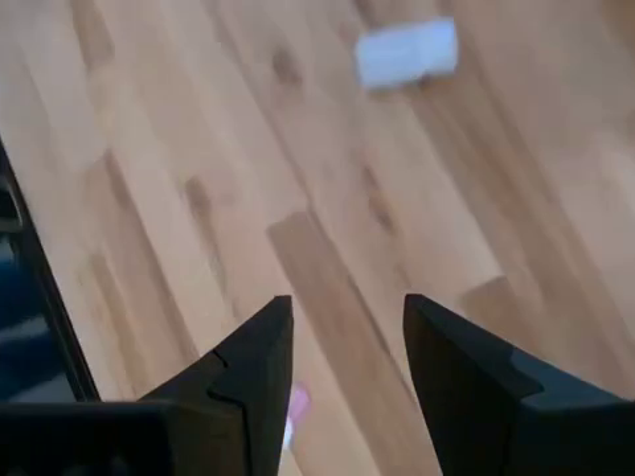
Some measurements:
what correction lines the end effector up with the white bottle at x=408, y=53? horizontal and vertical
(A) 4.9 cm right, 7.1 cm down
(B) 4.9 cm left, 7.1 cm down
(C) 4.9 cm right, 7.1 cm up
(D) 4.9 cm left, 7.1 cm up
Answer: C
how far away is the white bottle at x=408, y=53 from the camera in this shot
(A) 27.0 cm
(B) 15.8 cm
Answer: A
